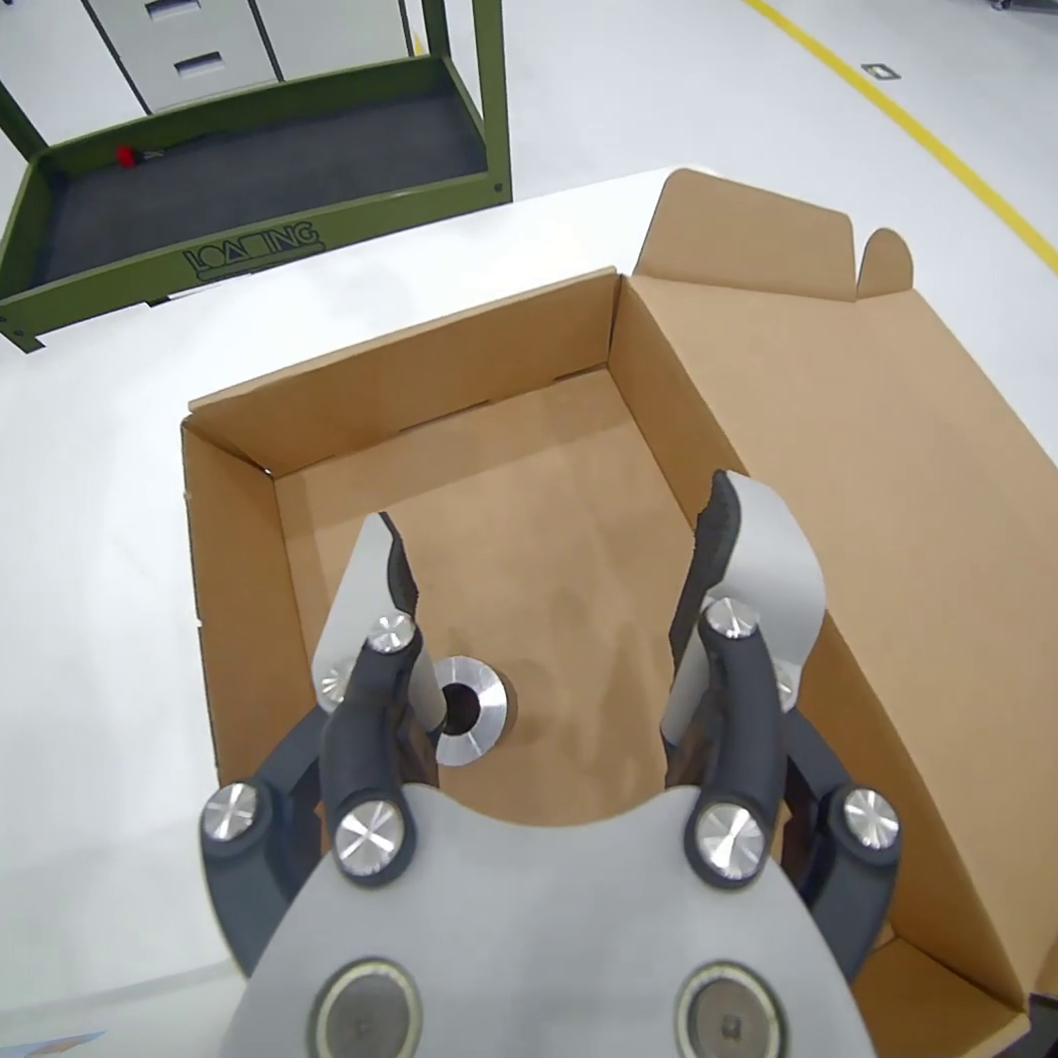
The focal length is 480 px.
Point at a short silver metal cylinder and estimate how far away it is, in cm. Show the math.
Location: (474, 692)
Edges: (470, 657), (473, 761)
Size in the image = sqrt((473 - 470)^2 + (761 - 657)^2) = 104 px
Physical size: about 3.6 cm
Distance = focal length * physical size / size in the image = 480 * 3.6 / 104 = 16.6 cm
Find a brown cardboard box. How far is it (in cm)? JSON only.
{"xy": [541, 442], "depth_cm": 27.0}
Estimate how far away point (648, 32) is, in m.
1.603
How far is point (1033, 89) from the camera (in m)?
1.620
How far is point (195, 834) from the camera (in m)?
0.202
